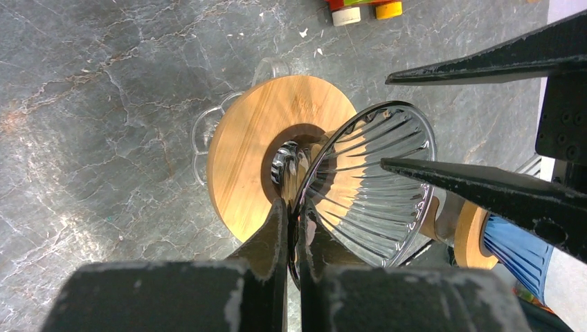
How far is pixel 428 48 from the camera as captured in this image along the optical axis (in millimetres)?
397

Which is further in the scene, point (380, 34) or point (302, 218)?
point (380, 34)

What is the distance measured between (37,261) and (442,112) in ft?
1.60

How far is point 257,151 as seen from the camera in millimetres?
178

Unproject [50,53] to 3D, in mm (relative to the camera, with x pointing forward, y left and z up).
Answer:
(188, 157, 72)

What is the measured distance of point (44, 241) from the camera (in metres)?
0.21

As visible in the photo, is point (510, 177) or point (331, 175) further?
point (331, 175)

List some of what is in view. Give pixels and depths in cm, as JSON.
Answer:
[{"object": "dripper", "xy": [374, 179], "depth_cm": 20.3}]

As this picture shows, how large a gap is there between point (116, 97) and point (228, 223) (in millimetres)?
127

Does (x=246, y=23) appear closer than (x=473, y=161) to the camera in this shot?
Yes

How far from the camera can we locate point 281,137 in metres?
0.18

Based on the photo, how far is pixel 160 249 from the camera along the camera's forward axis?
9.90 inches

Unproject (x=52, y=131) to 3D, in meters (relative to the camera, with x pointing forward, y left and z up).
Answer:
(0.196, 0.162, 0.024)

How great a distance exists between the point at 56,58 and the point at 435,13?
413mm

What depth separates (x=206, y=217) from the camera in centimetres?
26.9

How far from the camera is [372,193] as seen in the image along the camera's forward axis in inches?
8.07

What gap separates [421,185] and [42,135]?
9.68 inches

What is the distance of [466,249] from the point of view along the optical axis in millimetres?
253
